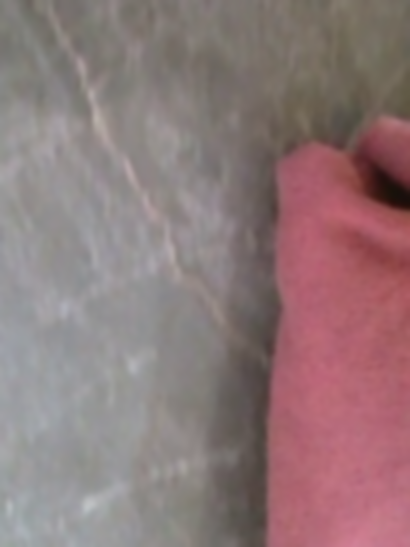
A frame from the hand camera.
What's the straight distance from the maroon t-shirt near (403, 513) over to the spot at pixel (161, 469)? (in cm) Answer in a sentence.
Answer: The spot at pixel (161, 469) lies at a distance from the maroon t-shirt near (403, 513) of about 3.3 centimeters.
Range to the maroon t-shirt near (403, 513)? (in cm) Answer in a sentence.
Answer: The camera's distance to the maroon t-shirt near (403, 513) comes out to 10.0 centimeters.
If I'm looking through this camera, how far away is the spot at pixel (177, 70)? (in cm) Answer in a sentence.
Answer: The scene depth at the spot at pixel (177, 70) is 8.0 centimeters.
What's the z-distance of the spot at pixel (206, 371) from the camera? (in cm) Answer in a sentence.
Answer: From the lens, the spot at pixel (206, 371) is about 9.5 centimeters away.
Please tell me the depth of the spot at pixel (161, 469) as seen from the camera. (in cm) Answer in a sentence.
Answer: Looking through the camera, the spot at pixel (161, 469) is about 9.9 centimeters away.
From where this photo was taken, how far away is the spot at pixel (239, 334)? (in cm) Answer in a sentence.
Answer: Seen from the camera, the spot at pixel (239, 334) lies at a depth of 9.5 centimeters.
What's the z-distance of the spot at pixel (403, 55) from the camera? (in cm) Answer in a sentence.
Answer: The z-distance from the camera to the spot at pixel (403, 55) is 8.6 centimeters.
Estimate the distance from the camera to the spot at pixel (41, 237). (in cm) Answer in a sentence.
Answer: Measured from the camera, the spot at pixel (41, 237) is 8.4 centimeters away.
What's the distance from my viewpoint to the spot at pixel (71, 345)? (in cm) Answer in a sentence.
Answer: The spot at pixel (71, 345) lies at roughly 9.0 centimeters from the camera.
